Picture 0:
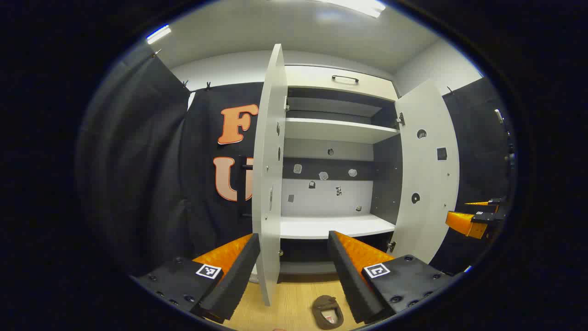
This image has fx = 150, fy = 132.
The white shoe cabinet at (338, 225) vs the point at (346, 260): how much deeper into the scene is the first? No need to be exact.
451 millimeters
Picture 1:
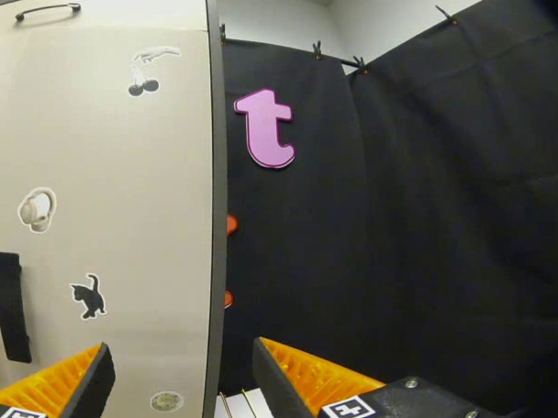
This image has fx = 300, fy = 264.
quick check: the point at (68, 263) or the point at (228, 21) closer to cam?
the point at (68, 263)
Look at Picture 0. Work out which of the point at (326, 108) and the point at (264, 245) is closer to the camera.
the point at (264, 245)
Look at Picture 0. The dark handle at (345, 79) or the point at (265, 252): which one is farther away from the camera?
the dark handle at (345, 79)
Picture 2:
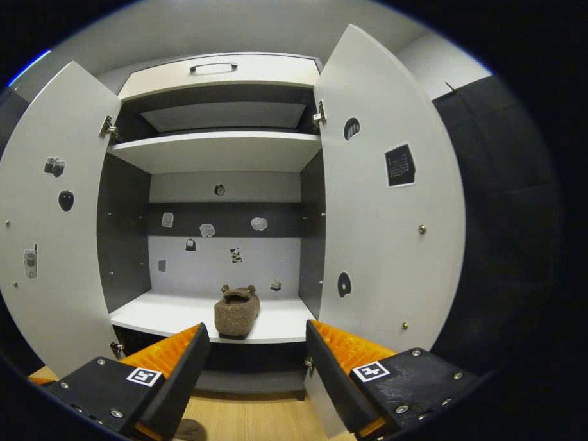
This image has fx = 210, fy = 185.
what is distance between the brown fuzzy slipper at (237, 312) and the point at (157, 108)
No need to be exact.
638 millimeters
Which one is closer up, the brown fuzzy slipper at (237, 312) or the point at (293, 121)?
the brown fuzzy slipper at (237, 312)
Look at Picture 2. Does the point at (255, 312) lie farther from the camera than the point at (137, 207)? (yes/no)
no
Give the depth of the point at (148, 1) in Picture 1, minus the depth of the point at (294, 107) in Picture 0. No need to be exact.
-364 millimeters
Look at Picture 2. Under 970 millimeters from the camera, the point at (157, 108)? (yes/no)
yes
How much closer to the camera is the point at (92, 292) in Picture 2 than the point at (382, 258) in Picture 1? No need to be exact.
720 millimeters
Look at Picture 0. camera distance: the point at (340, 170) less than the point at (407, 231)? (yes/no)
no
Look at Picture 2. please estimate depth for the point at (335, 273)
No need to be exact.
330 millimeters
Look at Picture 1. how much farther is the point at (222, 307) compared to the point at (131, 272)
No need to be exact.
57 millimeters
